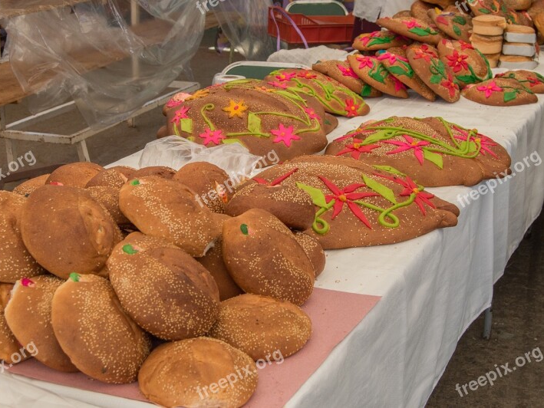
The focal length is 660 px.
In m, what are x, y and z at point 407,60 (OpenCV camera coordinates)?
(0.59, -0.63, 2.90)

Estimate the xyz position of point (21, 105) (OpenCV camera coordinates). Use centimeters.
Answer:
(-250, -98, 654)

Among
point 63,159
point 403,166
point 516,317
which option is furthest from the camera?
point 63,159

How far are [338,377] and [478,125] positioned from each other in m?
1.68

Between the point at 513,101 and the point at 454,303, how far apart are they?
126cm

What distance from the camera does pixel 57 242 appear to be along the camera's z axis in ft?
3.67

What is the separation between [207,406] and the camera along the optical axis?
3.31 ft

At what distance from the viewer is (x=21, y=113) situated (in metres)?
6.15

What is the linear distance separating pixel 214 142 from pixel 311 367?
1.11 metres

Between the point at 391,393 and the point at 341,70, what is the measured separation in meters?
1.72

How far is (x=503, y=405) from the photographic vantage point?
8.06ft

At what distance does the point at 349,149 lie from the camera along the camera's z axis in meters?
2.10

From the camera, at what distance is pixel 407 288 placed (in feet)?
5.07

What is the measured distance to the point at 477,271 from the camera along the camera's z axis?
7.11 feet

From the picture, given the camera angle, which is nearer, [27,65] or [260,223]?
[260,223]

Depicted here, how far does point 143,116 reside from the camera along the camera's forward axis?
6207 millimetres

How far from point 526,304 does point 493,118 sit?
94 cm

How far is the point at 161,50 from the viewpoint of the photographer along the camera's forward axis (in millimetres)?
4306

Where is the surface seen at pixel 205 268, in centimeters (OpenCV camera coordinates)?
(-13, 12, 124)

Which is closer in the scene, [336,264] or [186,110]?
[336,264]

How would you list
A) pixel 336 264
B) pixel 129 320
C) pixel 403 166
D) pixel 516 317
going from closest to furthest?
pixel 129 320 < pixel 336 264 < pixel 403 166 < pixel 516 317

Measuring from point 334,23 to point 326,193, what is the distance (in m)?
3.03

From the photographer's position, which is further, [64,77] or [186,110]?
[64,77]
